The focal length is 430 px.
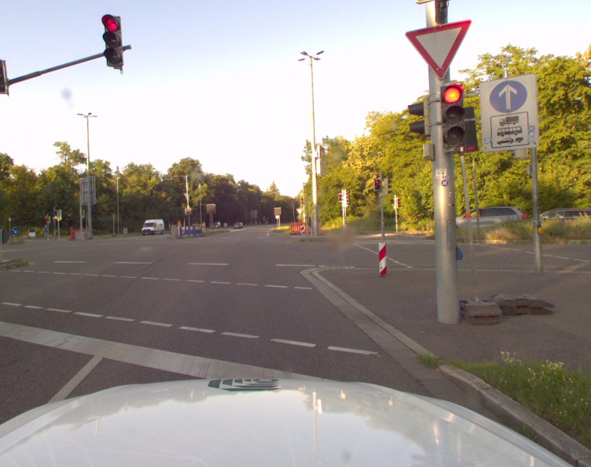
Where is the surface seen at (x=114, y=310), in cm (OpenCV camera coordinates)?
(-310, 129, 696)

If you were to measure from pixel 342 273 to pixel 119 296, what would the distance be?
18.5 feet

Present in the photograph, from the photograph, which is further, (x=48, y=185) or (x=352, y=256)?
(x=48, y=185)

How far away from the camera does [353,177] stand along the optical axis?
6398 centimetres

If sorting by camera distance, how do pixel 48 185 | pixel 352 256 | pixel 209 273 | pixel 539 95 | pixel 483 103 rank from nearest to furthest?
pixel 539 95, pixel 483 103, pixel 209 273, pixel 352 256, pixel 48 185

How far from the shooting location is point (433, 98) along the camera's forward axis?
6.23 metres

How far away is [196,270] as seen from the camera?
12146 millimetres

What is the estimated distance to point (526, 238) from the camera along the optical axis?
18.7 meters

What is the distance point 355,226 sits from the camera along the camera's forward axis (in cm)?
5241

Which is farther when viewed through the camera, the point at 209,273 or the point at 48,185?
the point at 48,185

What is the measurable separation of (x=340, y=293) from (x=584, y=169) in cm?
3896

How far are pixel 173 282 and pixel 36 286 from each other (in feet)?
10.7

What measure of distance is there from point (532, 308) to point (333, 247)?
40.2 feet

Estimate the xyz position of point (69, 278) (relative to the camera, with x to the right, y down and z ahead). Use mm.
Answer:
(-6201, 1204, 10984)

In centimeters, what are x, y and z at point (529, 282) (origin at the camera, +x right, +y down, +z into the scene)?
(446, 94, 920)

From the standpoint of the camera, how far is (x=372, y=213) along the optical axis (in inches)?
2292

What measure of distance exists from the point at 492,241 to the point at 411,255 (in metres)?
5.62

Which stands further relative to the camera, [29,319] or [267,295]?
[267,295]

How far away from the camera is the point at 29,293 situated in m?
8.55

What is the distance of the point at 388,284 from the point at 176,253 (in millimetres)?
11625

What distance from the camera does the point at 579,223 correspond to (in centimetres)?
1864

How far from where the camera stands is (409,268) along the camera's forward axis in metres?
12.0

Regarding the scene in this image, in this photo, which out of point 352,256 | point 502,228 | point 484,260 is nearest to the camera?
point 484,260
